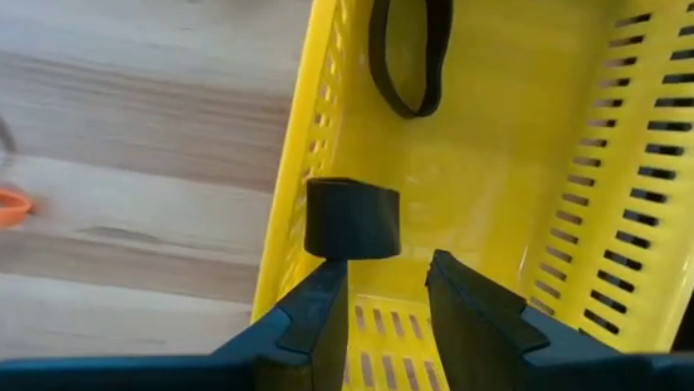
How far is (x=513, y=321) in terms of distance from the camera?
67mm

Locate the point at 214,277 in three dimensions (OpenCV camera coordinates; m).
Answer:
(-0.050, 0.031, 0.155)

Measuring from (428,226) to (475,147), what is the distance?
0.115 ft

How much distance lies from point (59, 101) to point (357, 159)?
10.4 cm

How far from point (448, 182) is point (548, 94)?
0.05 meters

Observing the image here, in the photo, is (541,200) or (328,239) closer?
(328,239)

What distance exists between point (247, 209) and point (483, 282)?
95 mm

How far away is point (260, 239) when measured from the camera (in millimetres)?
154

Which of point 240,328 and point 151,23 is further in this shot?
point 240,328

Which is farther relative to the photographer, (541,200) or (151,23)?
(541,200)

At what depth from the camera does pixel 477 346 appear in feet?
0.23

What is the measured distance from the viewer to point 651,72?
13.3 cm

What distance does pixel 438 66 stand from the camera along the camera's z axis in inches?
5.59

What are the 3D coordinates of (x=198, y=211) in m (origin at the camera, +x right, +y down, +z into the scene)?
(-0.055, 0.006, 0.150)

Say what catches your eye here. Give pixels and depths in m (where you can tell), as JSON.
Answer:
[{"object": "wide black band", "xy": [352, 219]}, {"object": "thin black band", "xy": [410, 43]}, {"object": "yellow basket", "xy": [548, 162], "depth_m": 0.156}]

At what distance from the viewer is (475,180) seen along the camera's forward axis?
0.15 m

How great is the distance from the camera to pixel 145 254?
0.495 ft

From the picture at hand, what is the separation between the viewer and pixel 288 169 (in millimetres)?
97
